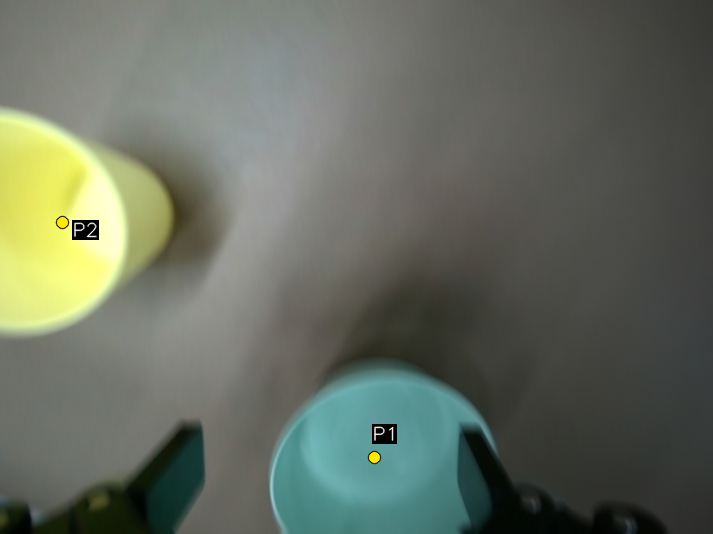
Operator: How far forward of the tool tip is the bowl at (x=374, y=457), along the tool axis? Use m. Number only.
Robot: 0.081
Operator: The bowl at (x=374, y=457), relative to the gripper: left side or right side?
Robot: right
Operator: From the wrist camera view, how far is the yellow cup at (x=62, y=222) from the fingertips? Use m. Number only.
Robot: 0.161
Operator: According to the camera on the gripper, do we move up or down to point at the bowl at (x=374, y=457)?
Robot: down
